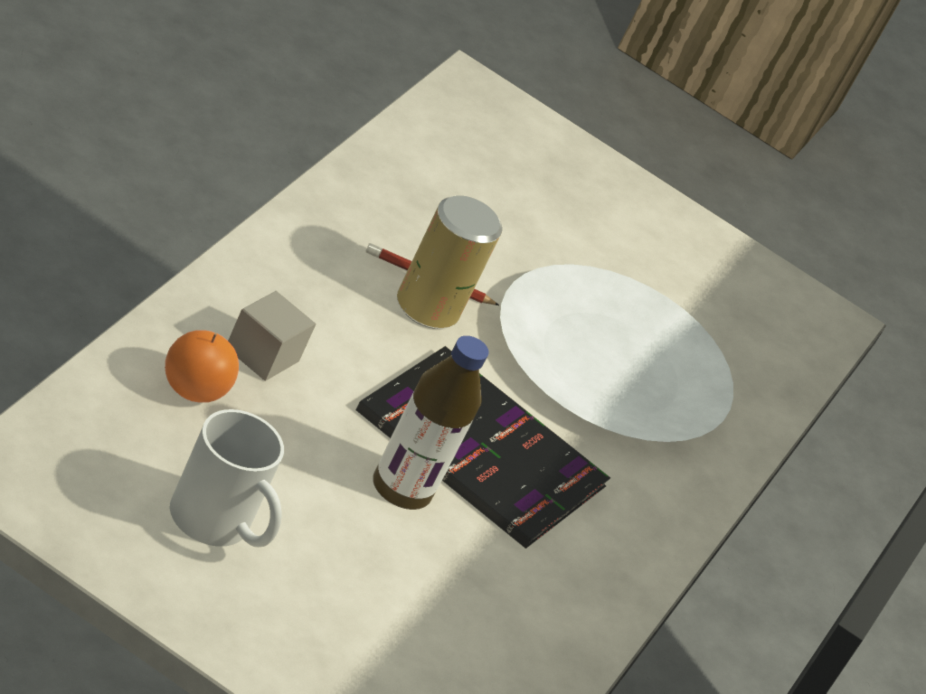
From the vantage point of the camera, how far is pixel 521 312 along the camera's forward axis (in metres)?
2.771

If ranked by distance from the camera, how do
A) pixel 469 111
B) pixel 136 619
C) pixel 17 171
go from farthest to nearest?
pixel 17 171 → pixel 469 111 → pixel 136 619

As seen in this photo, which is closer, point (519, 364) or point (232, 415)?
point (232, 415)

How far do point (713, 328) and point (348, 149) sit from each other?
42.0cm

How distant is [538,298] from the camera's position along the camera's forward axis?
2801 millimetres

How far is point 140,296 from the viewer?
3.572 metres

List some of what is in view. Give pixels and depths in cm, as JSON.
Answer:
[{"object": "book", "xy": [501, 458], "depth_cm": 259.9}, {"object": "mug", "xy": [230, 481], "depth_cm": 234.4}]

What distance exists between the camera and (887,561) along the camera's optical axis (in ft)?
6.657

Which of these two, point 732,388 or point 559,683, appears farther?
point 732,388

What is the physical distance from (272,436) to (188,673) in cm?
22.3

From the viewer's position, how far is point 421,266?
2.688 meters

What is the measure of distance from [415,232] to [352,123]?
1.220 metres

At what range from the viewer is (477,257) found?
8.744 feet

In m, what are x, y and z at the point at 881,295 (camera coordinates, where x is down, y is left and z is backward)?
(-0.078, -0.628, -4.204)

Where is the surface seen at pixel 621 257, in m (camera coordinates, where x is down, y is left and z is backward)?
(-0.093, -0.166, -2.929)

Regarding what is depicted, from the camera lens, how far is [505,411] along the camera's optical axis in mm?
2651

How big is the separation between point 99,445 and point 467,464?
352 millimetres

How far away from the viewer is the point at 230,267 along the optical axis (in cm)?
267.8
